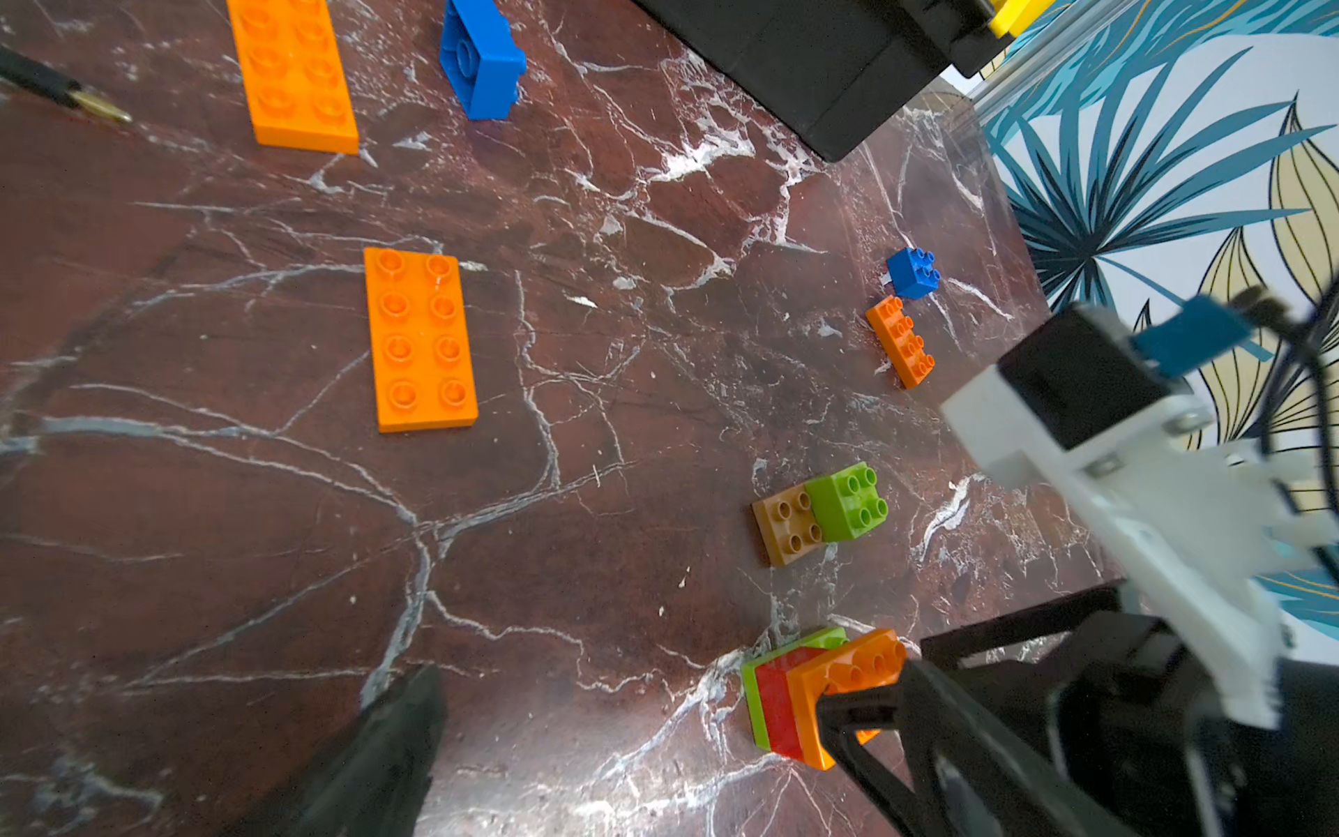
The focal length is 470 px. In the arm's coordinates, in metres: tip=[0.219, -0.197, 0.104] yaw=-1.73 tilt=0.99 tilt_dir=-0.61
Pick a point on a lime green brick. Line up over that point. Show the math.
Lime green brick: pixel (848, 503)
Spot straight below the gripper: (522, 654)
Offset right in the picture ≈ 0.150 m
Offset up in the picture ≈ 0.062 m
Picture right, in the arm's axes = (cos(yaw), sin(yaw)) = (cos(-1.73), sin(-1.73)) = (-0.159, -0.987)
Picture up, in the arm's axes = (-sin(yaw), cos(yaw)) = (0.987, -0.159)
Move = offset right · picture right + offset up · picture up = 0.150 · (-0.159, -0.987) + 0.062 · (0.987, -0.159) = (0.037, -0.158) m
New position = tip + move = (0.219, -0.197) + (0.037, -0.158) = (0.256, -0.355) m
Length of the move = √(0.037² + (-0.158)²) = 0.162 m
Lined up already (within 0.02 m)? 0.162 ≥ 0.02, so no
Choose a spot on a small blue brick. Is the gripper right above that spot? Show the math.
Small blue brick: pixel (913, 277)
Spot straight below the gripper: (522, 654)
Offset right in the picture ≈ 0.280 m
Offset up in the picture ≈ 0.251 m
Picture right, in the arm's axes = (cos(yaw), sin(yaw)) = (cos(-1.73), sin(-1.73)) = (-0.159, -0.987)
Picture up, in the arm's axes = (-sin(yaw), cos(yaw)) = (0.987, -0.159)
Move = offset right · picture right + offset up · picture up = 0.280 · (-0.159, -0.987) + 0.251 · (0.987, -0.159) = (0.203, -0.316) m
New position = tip + move = (0.219, -0.197) + (0.203, -0.316) = (0.422, -0.513) m
Length of the move = √(0.203² + (-0.316)²) = 0.376 m
Lined up (within 0.02 m)? 0.376 ≥ 0.02, so no
